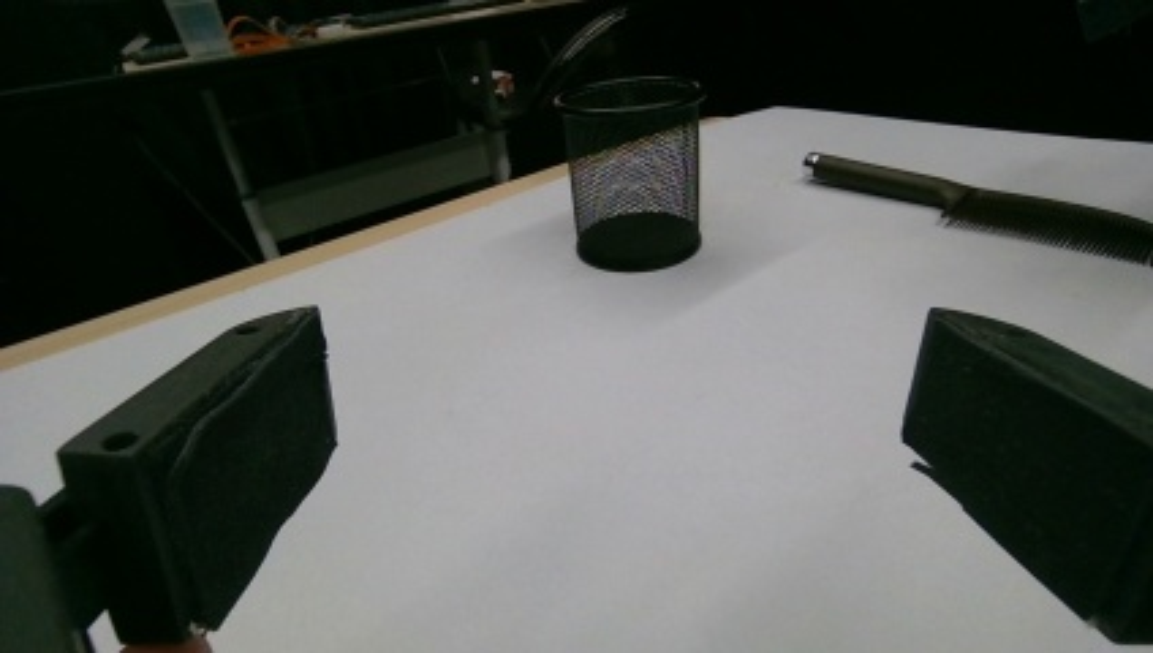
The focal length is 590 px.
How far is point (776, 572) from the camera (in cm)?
18.5
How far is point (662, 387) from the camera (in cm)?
26.9
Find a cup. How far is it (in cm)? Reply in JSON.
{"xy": [632, 170], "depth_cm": 33.8}
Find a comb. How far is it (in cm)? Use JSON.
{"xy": [993, 208], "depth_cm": 37.0}
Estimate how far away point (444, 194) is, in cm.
185.6
